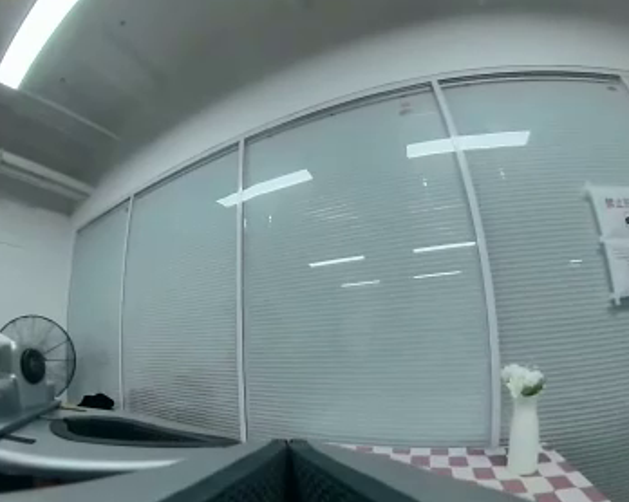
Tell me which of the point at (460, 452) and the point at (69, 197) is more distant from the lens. the point at (69, 197)
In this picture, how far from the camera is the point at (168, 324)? approximately 1.44 m
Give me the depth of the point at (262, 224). approximately 1.39 m
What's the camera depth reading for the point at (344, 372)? approximately 1.03 m
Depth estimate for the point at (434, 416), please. approximately 0.86 m
